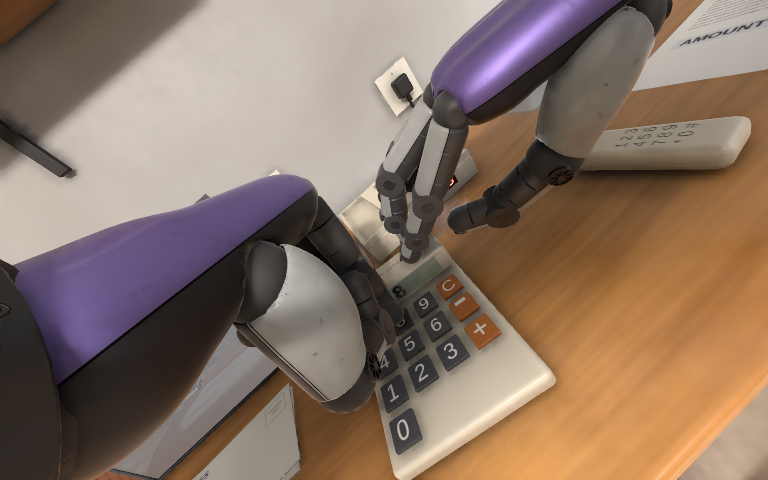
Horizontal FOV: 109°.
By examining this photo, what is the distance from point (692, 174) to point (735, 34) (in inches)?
9.38

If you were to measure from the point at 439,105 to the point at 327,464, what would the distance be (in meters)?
0.327

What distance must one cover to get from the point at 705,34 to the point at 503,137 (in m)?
0.251

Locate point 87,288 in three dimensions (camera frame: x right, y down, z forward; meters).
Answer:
(-0.075, 0.012, 0.069)

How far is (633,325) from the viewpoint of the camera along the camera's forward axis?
193 millimetres

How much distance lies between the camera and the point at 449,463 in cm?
20.3

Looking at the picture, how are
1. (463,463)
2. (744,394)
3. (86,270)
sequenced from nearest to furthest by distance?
1. (86,270)
2. (744,394)
3. (463,463)

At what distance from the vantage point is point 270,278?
118 mm

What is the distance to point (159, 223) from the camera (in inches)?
3.77

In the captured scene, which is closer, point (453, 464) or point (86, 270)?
point (86, 270)

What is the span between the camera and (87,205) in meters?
0.484

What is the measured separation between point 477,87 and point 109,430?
0.218m

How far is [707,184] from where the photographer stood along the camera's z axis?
226 mm

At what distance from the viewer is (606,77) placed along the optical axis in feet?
0.502

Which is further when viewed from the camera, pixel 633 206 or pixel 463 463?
pixel 633 206

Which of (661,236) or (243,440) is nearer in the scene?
(661,236)

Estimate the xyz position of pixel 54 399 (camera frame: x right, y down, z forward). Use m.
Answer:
(-0.071, 0.034, 0.059)

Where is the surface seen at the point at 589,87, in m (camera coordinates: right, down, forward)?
(0.118, -0.088, 0.158)

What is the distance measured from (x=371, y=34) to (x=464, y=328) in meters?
0.593

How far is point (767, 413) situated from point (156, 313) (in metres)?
1.070

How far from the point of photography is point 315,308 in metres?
0.127

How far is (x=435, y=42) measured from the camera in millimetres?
606

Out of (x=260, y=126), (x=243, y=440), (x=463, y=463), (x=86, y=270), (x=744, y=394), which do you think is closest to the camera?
(x=86, y=270)
